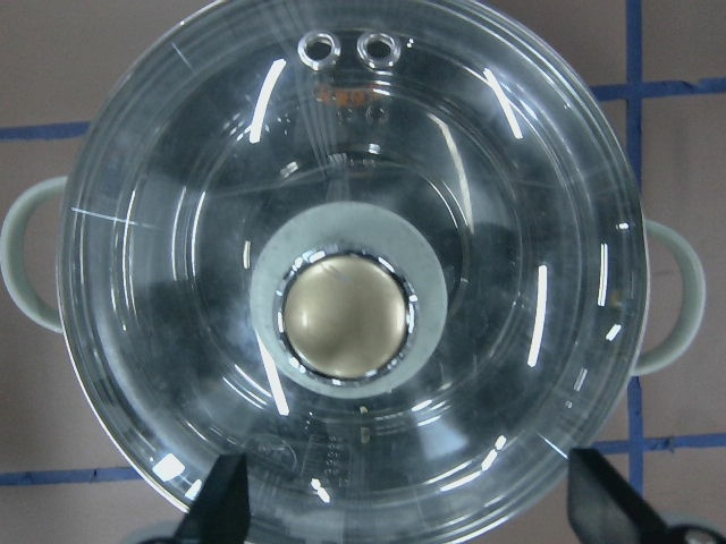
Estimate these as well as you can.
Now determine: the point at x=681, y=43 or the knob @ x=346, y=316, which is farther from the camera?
the point at x=681, y=43
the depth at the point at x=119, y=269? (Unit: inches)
around 9.2 inches
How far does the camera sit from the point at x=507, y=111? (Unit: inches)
around 9.2 inches
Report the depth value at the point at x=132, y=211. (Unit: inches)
around 9.3 inches
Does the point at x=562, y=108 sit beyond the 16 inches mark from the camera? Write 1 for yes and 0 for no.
0
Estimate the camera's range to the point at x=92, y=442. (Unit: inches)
around 14.6 inches
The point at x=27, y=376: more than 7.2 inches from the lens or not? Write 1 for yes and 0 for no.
1
